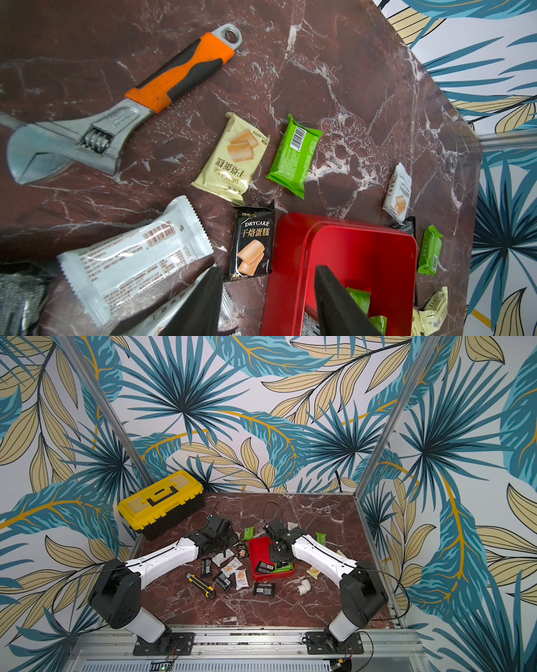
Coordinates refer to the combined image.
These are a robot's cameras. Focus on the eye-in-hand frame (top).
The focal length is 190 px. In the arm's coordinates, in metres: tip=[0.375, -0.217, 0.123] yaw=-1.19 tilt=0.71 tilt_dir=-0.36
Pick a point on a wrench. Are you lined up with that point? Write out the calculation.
Wrench: at (115, 115)
Spot straight below the gripper: (214, 225)
Offset right in the image ≈ -0.078 m
Offset up in the image ≈ 0.090 m
Image right, in the arm's axes = (cos(yaw), sin(yaw)) = (cos(-1.19), sin(-1.19)) = (0.372, -0.928)
Image up, in the arm's axes = (-sin(yaw), cos(yaw)) = (0.928, 0.372)
Move = offset right × image right + offset up × image up = -0.078 × (0.372, -0.928) + 0.090 × (0.928, 0.372) = (0.055, 0.106) m
Goal = tip + move = (0.375, -0.217) + (0.055, 0.106) = (0.430, -0.111) m
Length of the move = √(0.055² + 0.106²) = 0.119 m
Lined up (within 0.02 m)? 0.119 ≥ 0.02, so no
